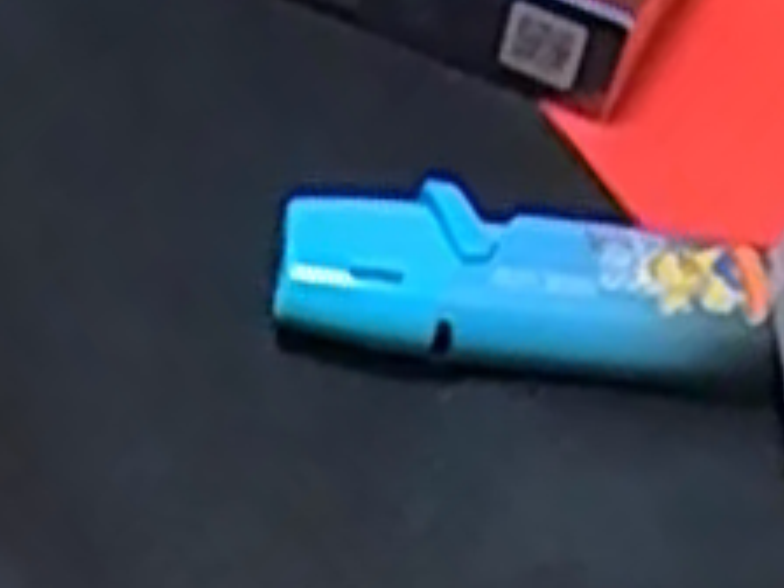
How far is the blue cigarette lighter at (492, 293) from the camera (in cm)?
30.9
